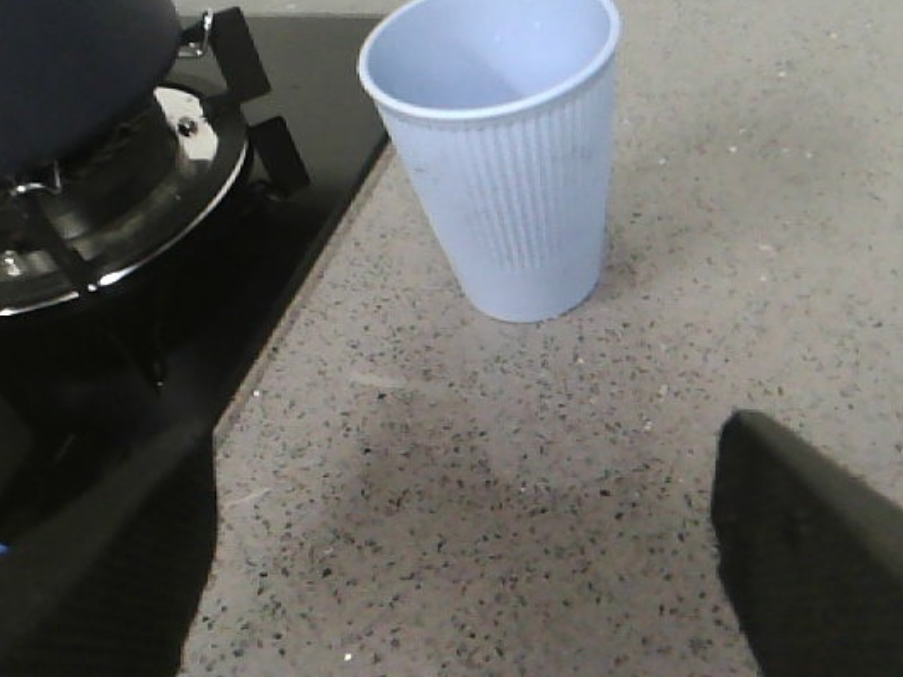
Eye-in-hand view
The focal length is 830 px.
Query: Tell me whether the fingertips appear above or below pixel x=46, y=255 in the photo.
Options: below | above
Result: below
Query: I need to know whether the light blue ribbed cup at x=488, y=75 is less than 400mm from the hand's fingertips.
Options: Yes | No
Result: Yes
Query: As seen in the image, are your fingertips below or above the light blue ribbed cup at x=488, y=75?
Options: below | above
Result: below
